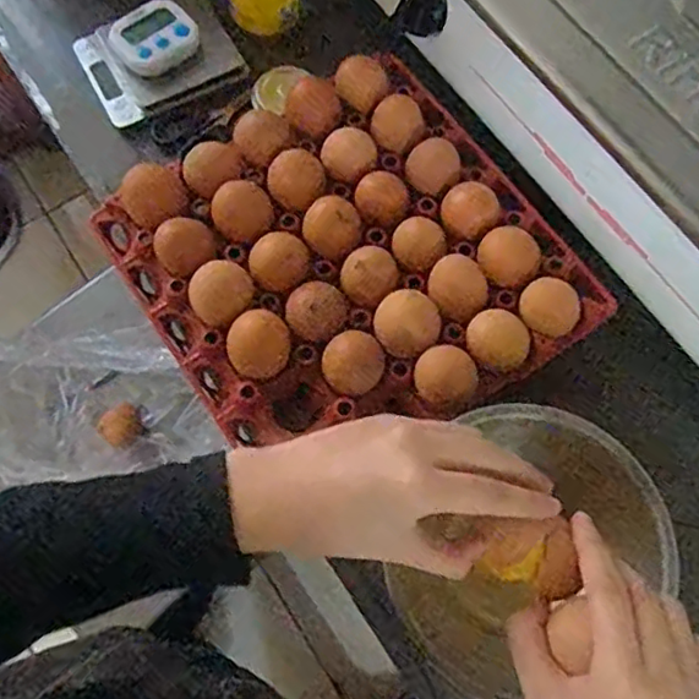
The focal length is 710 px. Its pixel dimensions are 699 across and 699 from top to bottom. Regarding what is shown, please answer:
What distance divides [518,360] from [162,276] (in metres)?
0.26

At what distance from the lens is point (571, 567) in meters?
0.36

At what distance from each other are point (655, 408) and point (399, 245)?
0.23 metres

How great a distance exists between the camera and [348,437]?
1.187ft

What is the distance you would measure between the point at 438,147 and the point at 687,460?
0.30m

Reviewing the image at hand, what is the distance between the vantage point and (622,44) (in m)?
0.50

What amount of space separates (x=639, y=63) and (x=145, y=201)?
14.62 inches

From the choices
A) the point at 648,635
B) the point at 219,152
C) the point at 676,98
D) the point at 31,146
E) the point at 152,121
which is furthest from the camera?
the point at 31,146

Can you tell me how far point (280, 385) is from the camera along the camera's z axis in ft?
1.61

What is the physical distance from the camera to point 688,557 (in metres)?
0.53

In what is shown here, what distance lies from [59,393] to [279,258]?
0.48 meters

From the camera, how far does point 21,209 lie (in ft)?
4.92

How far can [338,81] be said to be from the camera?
0.56 metres

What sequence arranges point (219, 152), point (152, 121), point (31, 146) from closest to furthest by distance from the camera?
1. point (219, 152)
2. point (152, 121)
3. point (31, 146)

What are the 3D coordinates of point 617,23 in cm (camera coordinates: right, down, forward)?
(19.5, -23.7, 50.5)

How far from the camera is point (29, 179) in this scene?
1.50 metres

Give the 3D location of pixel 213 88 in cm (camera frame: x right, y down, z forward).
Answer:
(-11.8, -22.7, 61.4)

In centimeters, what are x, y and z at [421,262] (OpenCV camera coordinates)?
(5.2, -6.3, 51.4)

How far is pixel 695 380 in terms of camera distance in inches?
20.89

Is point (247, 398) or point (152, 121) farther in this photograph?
point (152, 121)

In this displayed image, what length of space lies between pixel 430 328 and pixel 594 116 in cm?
18.7

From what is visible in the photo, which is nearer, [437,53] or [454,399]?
[454,399]

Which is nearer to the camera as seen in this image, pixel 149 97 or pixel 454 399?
pixel 454 399
